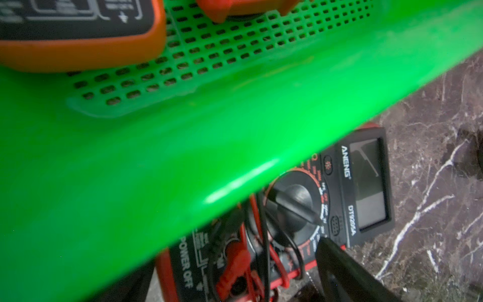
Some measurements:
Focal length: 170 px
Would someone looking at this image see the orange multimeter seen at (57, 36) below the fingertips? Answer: No.
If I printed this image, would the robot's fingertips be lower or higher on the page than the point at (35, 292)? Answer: In the image, the robot's fingertips appear higher than the point at (35, 292).
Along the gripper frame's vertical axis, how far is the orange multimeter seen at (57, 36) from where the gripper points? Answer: Move the gripper 9.6 cm up.
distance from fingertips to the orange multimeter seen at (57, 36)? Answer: 11.9 cm away.
